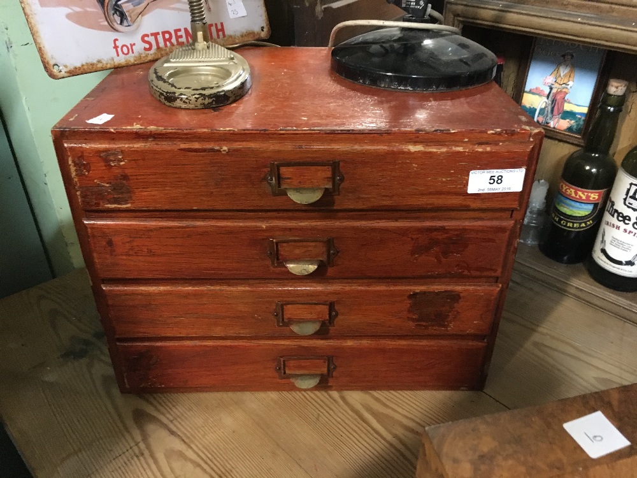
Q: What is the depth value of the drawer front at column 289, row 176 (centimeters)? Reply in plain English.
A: The drawer front at column 289, row 176 lies at roughly 68.6 cm from the camera.
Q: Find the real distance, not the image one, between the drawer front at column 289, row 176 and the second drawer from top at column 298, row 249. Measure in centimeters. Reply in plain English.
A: Taking depth into account, the drawer front at column 289, row 176 and the second drawer from top at column 298, row 249 are 8.1 cm apart.
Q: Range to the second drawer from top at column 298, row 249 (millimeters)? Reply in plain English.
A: The camera sees the second drawer from top at column 298, row 249 at a depth of 730 mm.
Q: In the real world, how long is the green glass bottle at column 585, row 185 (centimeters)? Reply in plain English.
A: The length of the green glass bottle at column 585, row 185 is about 24.8 cm.
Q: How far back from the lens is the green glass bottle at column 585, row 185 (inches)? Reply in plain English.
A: From the viewpoint of this photo, the green glass bottle at column 585, row 185 is 38.1 in away.
